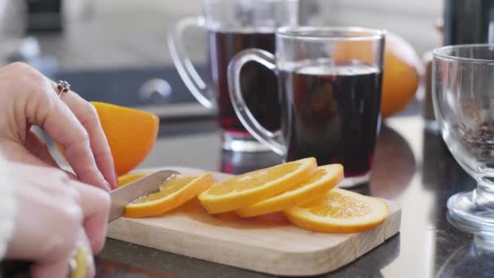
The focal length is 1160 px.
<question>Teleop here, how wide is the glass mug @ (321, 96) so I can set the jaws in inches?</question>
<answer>4.2 inches</answer>
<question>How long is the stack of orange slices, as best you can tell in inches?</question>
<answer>6.4 inches</answer>
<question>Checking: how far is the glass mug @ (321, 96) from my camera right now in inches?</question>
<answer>32.8 inches</answer>
